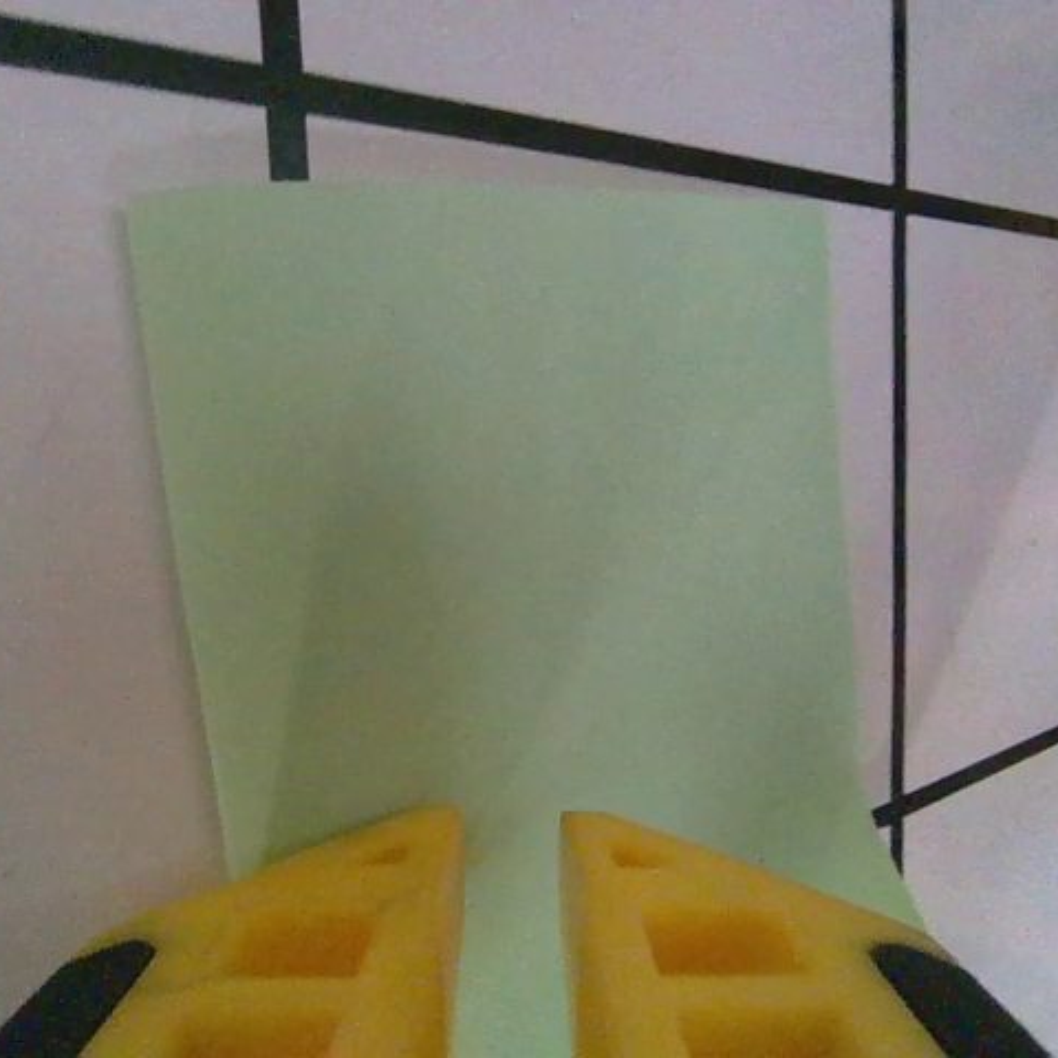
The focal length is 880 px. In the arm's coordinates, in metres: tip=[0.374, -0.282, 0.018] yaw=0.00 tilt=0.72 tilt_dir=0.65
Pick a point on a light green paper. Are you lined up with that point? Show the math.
Light green paper: pixel (497, 441)
Spot straight below the gripper: (470, 829)
Gap right in the image ≈ 0.003 m
Gap up in the image ≈ 0.044 m
Image right, in the arm's axes = (cos(yaw), sin(yaw)) = (cos(0.00), sin(0.00)) = (1.000, 0.000)
Image up, in the arm's axes = (-sin(yaw), cos(yaw)) = (0.000, 1.000)
Move = gap right × image right + gap up × image up = 0.003 × (1.000, 0.000) + 0.044 × (0.000, 1.000) = (0.003, 0.044) m
Goal = tip + move = (0.374, -0.282) + (0.003, 0.044) = (0.377, -0.238) m
Distance to move = √(0.003² + 0.044²) = 0.044 m
Lined up (within 0.02 m)? 0.044 ≥ 0.02, so no
